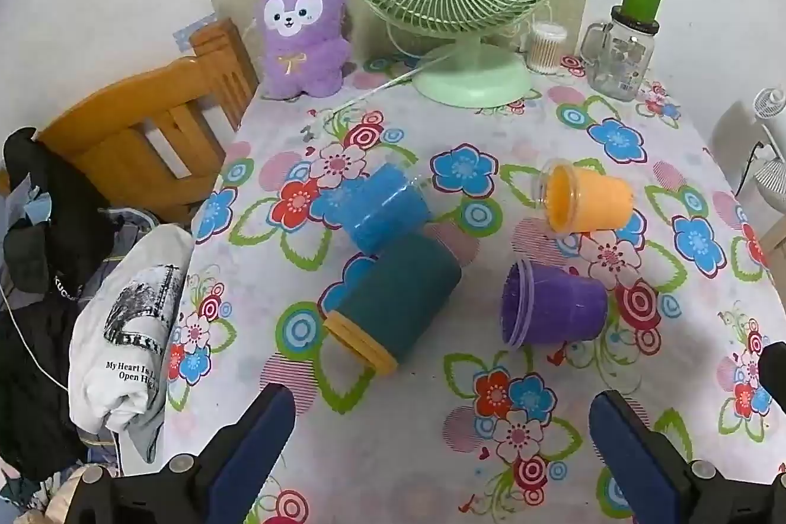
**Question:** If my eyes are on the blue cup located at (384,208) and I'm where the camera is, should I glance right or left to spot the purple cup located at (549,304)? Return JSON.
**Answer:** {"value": "right"}

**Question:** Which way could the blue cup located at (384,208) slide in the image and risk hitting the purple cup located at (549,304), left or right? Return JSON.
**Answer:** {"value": "right"}

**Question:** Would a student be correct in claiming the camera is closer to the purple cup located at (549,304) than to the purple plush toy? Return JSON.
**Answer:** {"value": "yes"}

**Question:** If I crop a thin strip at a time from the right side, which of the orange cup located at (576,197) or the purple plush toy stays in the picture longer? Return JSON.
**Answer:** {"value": "the purple plush toy"}

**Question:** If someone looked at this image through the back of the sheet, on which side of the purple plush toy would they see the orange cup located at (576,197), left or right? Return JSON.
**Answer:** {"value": "left"}

